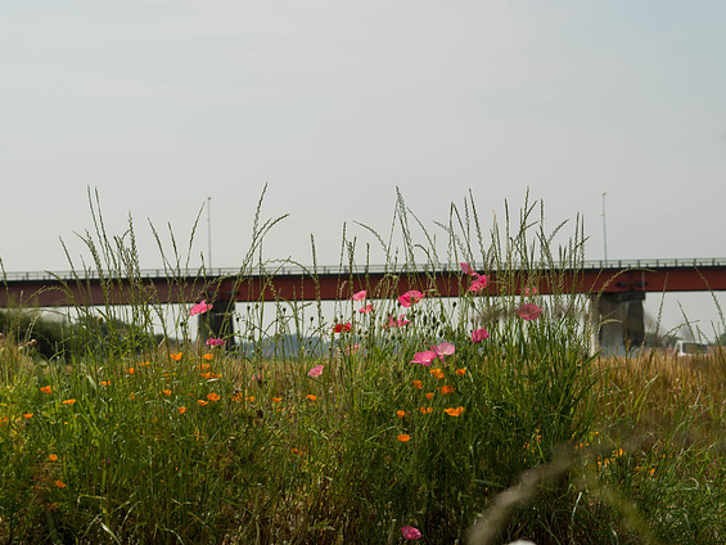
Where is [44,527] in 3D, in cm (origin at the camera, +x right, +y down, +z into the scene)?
(-122, 98, 263)

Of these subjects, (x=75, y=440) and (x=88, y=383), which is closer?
(x=75, y=440)

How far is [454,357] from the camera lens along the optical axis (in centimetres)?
294

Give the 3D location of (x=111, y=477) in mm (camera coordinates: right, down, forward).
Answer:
(-879, 716, 2409)

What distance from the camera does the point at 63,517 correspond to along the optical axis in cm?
259

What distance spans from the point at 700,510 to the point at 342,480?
1559 mm

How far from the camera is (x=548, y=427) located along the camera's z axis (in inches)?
105

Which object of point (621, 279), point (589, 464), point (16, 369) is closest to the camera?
point (589, 464)

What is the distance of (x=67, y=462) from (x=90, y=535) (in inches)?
11.7

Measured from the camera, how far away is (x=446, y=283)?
11.4ft

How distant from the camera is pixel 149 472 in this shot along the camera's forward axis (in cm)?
240

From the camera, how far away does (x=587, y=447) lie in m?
2.94

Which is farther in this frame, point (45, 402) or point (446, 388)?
point (45, 402)

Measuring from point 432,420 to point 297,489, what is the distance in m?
0.58

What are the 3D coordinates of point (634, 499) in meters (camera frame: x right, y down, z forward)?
(1.07, 0.89, 2.76)

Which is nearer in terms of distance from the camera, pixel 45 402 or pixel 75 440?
pixel 75 440

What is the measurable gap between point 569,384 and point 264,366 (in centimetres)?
137

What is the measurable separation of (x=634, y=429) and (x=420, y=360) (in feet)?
3.68

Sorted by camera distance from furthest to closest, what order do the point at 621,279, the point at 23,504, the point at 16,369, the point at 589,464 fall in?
1. the point at 621,279
2. the point at 16,369
3. the point at 589,464
4. the point at 23,504

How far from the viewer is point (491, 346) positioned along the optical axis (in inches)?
114

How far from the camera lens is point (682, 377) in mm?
6756

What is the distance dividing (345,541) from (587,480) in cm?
91

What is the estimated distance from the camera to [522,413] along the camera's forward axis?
2.73 m
